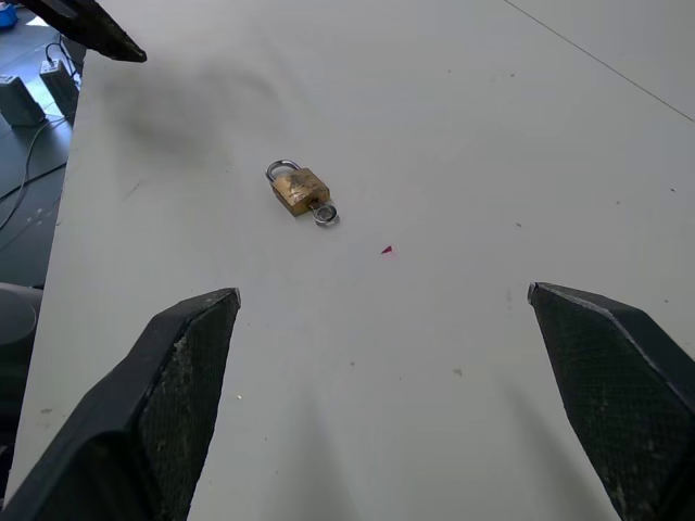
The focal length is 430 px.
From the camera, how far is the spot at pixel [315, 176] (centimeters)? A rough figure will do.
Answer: Depth: 24 centimeters.
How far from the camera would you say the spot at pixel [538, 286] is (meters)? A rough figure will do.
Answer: Estimated at 0.10 meters.
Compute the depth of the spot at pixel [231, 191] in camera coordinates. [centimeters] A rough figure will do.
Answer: Roughly 25 centimeters.
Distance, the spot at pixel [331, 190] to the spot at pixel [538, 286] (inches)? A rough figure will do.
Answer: Straight line: 6 inches.
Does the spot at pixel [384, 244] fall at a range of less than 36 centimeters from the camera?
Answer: Yes
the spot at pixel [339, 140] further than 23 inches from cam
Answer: No
